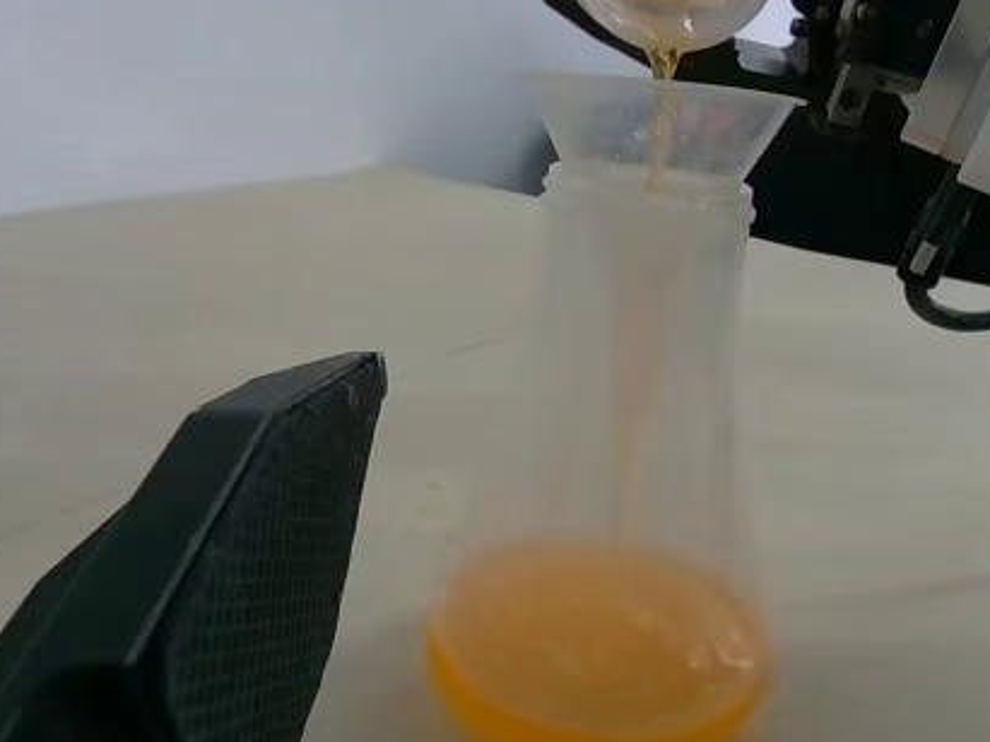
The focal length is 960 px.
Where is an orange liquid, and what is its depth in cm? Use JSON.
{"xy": [560, 687], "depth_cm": 23.8}
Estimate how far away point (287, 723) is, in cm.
7.5
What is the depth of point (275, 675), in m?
0.072
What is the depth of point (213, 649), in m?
0.063
